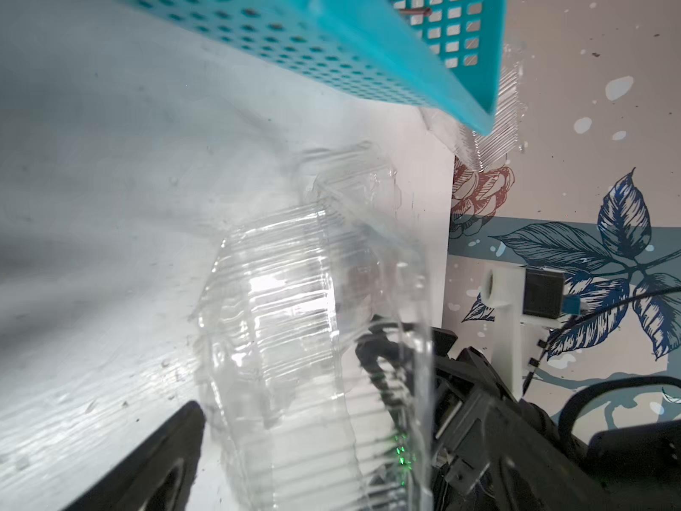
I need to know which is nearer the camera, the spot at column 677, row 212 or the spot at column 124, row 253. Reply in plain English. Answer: The spot at column 124, row 253, by the look of it.
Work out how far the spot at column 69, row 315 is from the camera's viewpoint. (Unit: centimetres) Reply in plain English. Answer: About 10.6cm from the camera.
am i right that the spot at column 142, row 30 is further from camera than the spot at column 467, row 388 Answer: no
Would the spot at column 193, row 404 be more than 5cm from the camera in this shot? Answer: yes
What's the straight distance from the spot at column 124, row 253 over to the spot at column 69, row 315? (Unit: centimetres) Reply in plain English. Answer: Roughly 2.7cm.
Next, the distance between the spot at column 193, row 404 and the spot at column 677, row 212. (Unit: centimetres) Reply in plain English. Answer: Roughly 64.9cm.
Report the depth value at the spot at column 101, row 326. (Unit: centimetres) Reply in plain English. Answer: Maybe 11.5cm.
